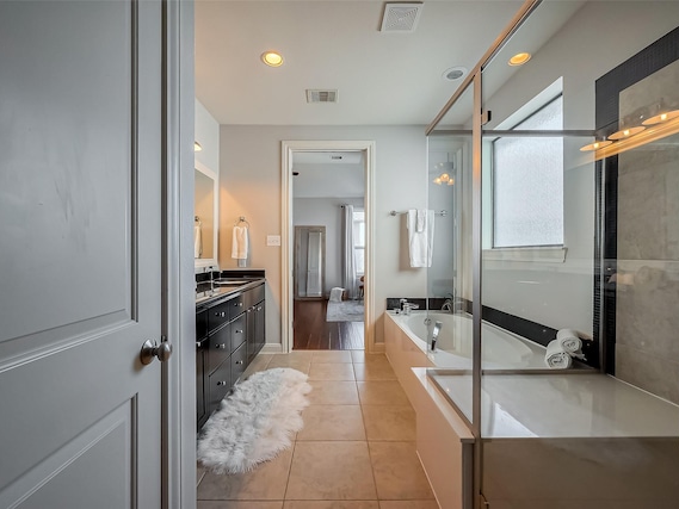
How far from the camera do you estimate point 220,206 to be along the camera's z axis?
3.26 m

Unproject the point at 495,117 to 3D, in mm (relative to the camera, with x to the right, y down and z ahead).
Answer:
(732, -650, 1392)

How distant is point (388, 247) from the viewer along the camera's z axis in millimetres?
3361

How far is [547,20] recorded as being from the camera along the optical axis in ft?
4.62

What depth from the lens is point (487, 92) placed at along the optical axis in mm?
1292

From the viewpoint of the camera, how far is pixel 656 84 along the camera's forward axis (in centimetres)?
119

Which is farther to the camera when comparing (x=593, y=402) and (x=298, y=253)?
(x=298, y=253)

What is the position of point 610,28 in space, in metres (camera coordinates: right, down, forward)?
(1.24, -1.04, 1.38)

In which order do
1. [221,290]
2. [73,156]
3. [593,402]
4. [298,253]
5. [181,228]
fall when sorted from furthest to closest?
1. [298,253]
2. [221,290]
3. [593,402]
4. [181,228]
5. [73,156]

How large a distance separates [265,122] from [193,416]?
3.04 m

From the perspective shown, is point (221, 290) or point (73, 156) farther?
point (221, 290)

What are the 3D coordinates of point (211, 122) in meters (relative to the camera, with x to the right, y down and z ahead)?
(-1.38, -1.42, 3.03)

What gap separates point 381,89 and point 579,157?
5.48 ft

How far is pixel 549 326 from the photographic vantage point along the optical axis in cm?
165

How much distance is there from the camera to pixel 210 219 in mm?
3082

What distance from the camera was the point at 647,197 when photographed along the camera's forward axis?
124 centimetres

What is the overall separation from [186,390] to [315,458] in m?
1.01

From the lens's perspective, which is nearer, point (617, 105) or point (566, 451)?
point (566, 451)

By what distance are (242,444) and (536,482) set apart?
4.59ft

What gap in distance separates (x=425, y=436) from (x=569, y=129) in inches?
70.1

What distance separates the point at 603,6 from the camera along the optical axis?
1.43 meters

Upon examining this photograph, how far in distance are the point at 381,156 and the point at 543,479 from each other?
2986mm

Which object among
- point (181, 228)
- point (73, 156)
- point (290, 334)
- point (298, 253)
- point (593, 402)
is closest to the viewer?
point (73, 156)
